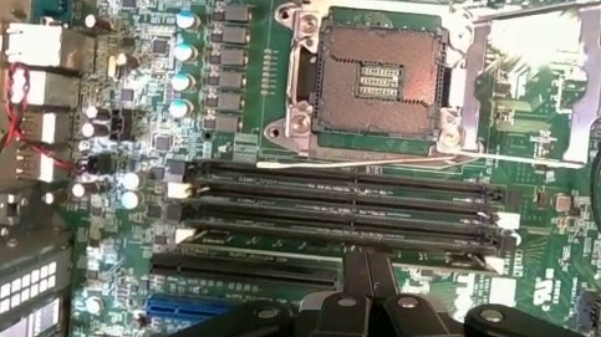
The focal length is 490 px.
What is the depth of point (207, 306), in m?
0.232
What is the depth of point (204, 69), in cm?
23.3
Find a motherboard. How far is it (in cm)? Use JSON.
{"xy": [405, 92], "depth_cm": 22.8}
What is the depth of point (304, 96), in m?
0.230
